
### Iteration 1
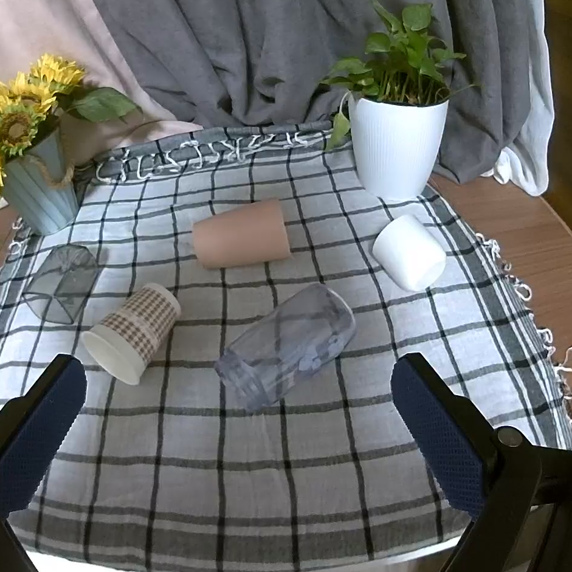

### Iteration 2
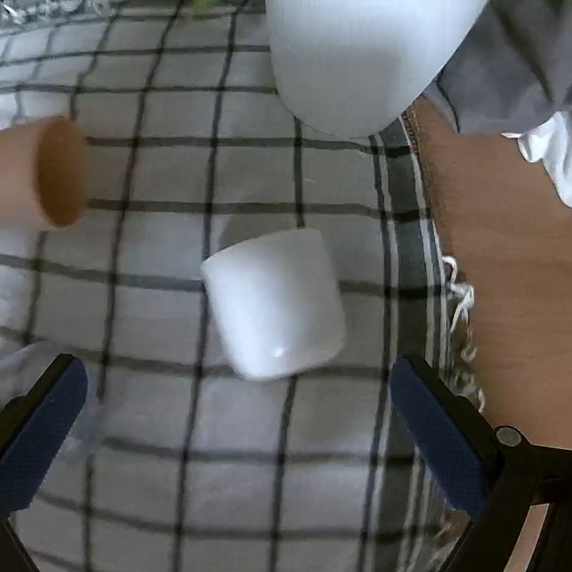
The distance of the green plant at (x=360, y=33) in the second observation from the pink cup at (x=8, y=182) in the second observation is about 8 inches.
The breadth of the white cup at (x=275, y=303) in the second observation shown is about 3 inches.
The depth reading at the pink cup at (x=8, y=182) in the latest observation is 7 inches.
